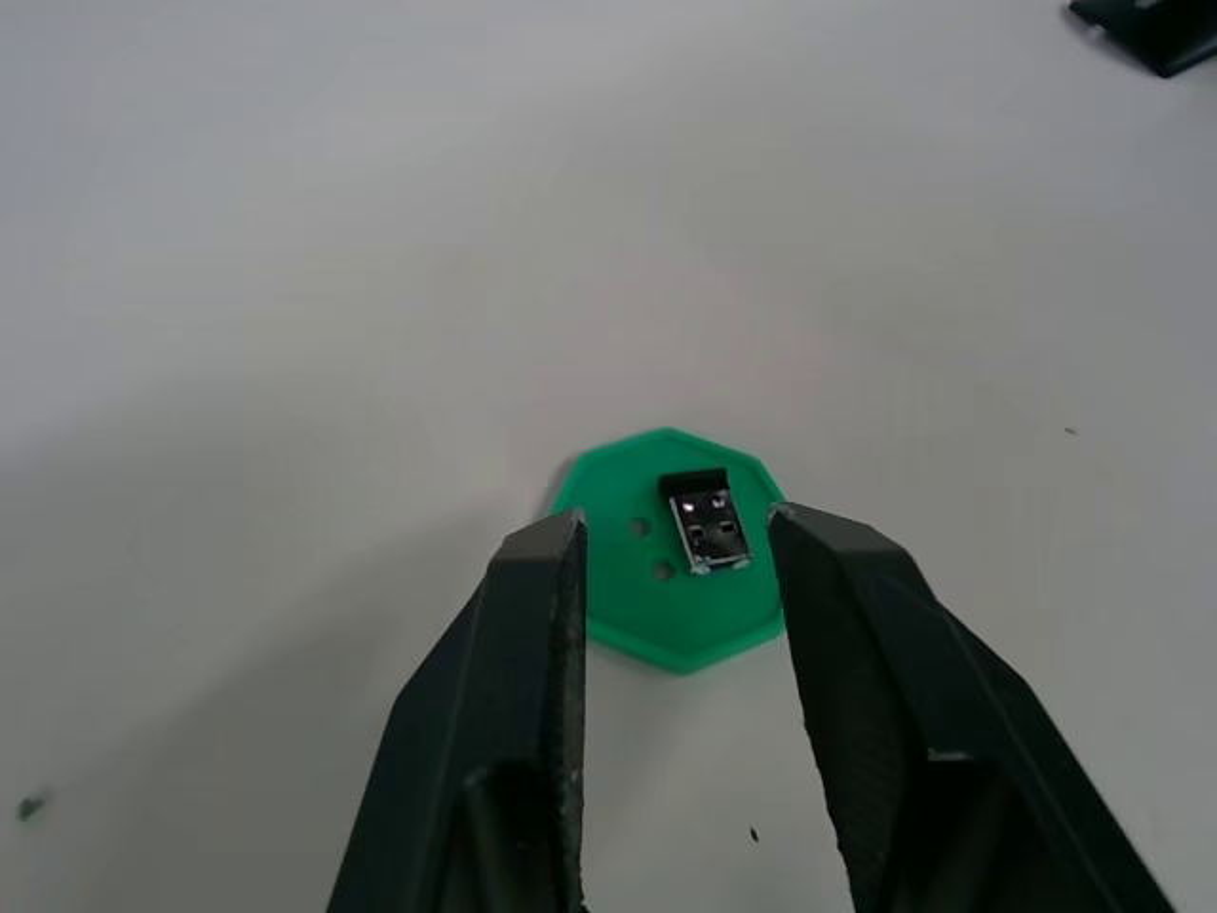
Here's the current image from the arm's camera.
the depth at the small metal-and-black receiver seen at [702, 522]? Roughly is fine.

14 centimeters.

